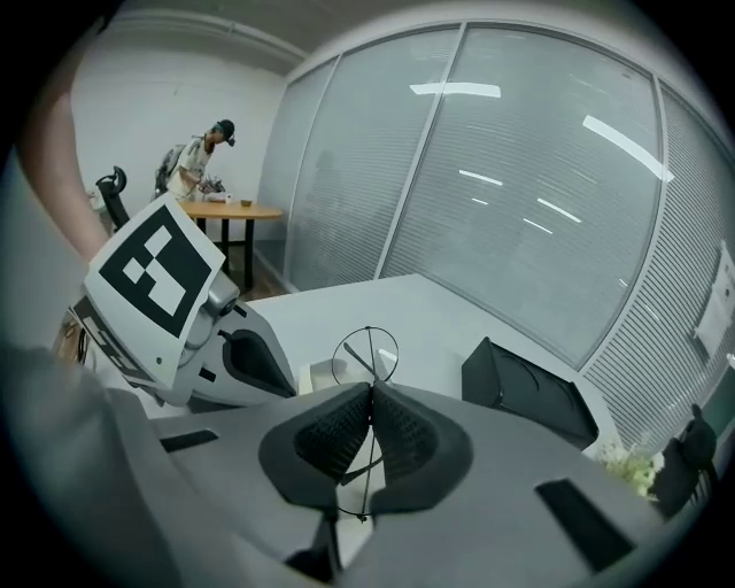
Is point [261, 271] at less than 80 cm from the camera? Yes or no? no
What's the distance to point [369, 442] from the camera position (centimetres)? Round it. 15 cm or so.
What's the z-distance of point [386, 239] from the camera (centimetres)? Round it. About 90 cm.
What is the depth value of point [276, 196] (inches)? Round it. Close to 61 in.
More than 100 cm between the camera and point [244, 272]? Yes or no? yes
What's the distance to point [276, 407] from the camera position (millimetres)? 63 mm or so.
